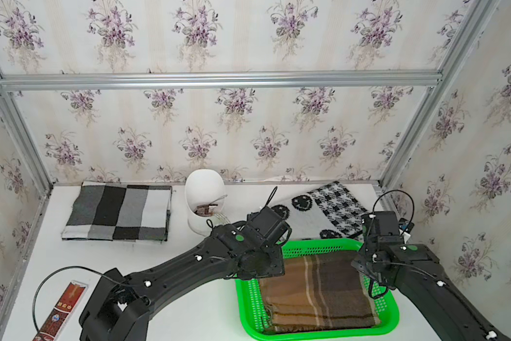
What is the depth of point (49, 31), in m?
0.883
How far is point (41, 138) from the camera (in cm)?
112.1
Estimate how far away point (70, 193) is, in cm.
121.4
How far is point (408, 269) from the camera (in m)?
0.569
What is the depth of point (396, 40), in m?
0.920
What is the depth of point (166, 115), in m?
1.079
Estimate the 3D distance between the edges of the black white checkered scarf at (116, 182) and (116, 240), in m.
0.239
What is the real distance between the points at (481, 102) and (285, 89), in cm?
48.1
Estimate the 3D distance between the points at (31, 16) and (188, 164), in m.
0.592
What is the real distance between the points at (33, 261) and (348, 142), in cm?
104.9
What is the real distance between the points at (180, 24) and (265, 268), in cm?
63.4
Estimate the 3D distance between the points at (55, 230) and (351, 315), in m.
0.879
